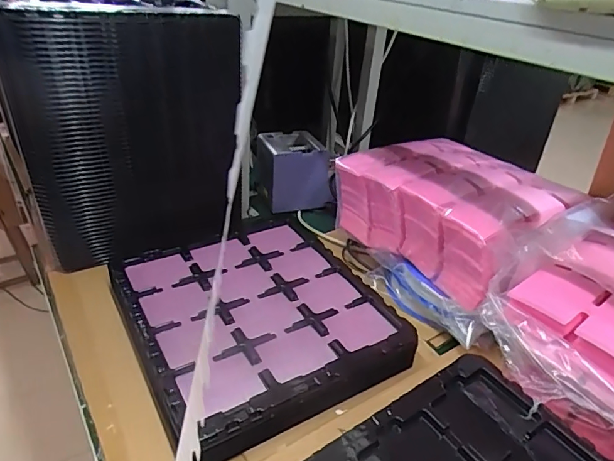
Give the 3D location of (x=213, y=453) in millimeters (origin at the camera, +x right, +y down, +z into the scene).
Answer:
(-102, 242, 485)

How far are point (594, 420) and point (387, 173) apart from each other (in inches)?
15.86

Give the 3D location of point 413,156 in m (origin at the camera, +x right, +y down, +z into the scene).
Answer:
(0.175, -0.121, 0.733)

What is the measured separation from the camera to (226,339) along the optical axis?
0.594 metres

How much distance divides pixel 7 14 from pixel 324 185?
1.942 feet

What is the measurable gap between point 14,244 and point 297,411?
1.610 metres

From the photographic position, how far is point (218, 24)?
758 mm

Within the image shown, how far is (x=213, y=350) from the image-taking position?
58.0 centimetres

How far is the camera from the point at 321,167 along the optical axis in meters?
0.923

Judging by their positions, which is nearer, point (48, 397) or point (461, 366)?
point (461, 366)

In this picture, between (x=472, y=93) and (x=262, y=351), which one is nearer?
(x=262, y=351)

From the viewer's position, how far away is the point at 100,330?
2.179ft

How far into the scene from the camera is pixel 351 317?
0.648m

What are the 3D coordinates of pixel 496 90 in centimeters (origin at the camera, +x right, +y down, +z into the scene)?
(40.1, -29.7, 94.7)

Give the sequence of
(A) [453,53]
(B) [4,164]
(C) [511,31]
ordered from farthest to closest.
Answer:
(B) [4,164] > (A) [453,53] > (C) [511,31]

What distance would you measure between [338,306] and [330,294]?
0.028 meters

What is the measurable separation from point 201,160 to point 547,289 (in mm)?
839

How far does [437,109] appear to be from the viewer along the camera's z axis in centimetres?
100.6

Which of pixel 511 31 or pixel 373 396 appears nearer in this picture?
pixel 511 31

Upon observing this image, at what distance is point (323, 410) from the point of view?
0.561 meters

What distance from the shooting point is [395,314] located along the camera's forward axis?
654mm

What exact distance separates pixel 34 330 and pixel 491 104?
1.548 meters

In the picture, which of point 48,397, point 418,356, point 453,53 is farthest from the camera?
point 48,397
